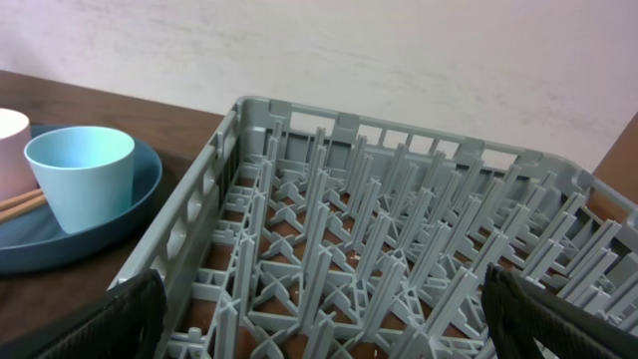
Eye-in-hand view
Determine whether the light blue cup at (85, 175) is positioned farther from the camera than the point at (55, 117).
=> Nope
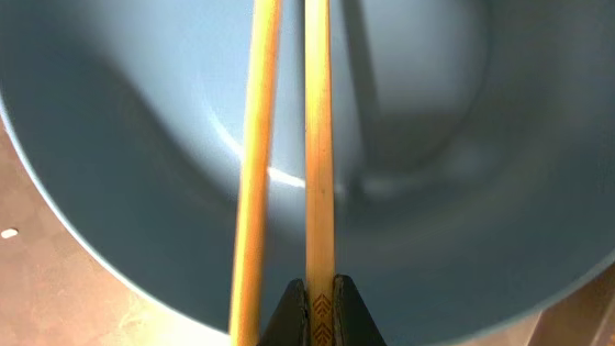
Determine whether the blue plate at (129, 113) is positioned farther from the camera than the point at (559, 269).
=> Yep
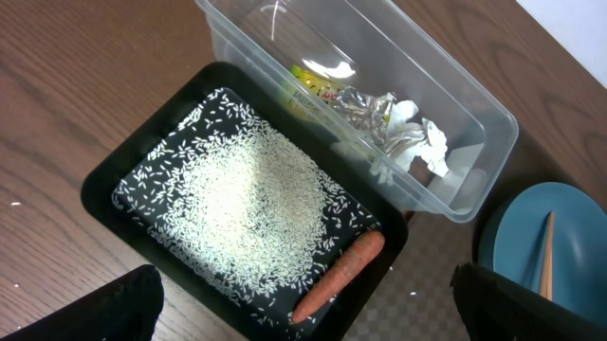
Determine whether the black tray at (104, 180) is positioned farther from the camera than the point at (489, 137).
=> Nope
